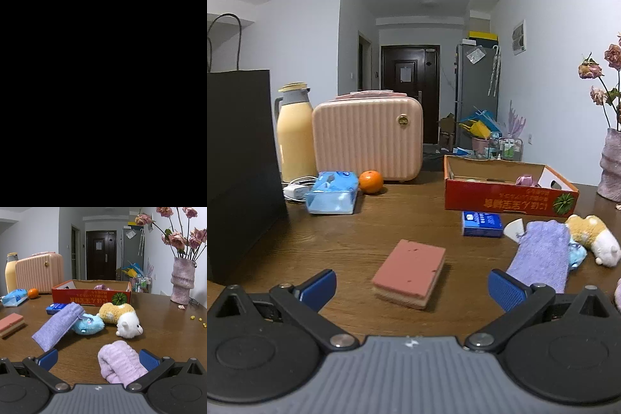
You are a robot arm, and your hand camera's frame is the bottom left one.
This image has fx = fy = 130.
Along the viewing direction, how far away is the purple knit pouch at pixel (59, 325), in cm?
27.9
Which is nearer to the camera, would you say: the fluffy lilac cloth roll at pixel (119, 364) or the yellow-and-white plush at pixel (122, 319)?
fluffy lilac cloth roll
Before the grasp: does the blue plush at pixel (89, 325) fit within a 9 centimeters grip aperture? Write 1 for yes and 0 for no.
1
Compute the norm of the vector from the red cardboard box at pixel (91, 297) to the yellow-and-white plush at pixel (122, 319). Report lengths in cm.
20.9
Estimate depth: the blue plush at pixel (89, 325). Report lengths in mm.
305
